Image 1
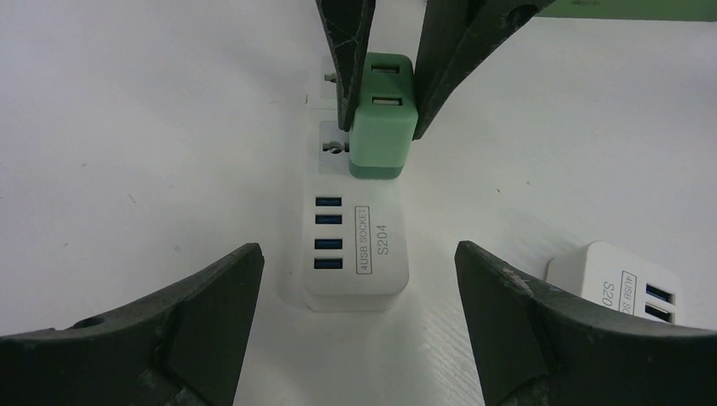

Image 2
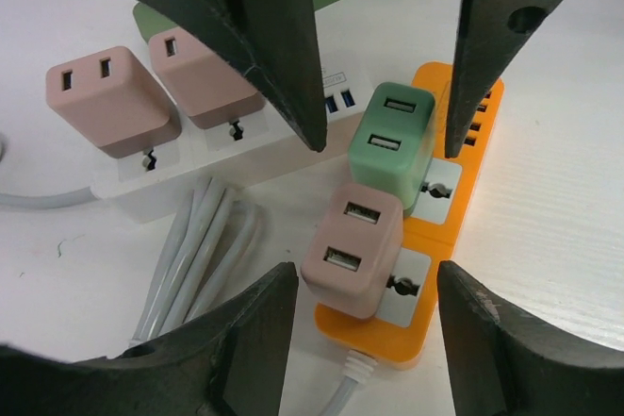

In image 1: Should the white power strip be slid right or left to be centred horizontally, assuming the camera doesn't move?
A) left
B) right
A
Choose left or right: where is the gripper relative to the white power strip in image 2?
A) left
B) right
B
